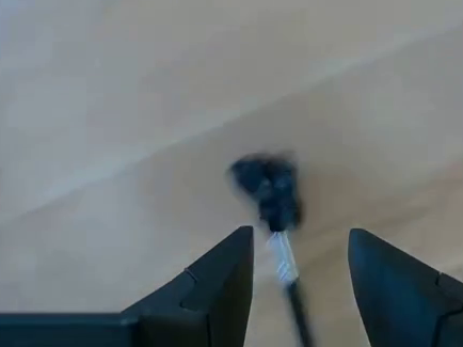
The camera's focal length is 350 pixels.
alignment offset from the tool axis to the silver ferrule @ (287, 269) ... Left 0.006 metres, down 0.018 metres
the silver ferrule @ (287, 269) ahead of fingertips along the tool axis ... 0.014 metres
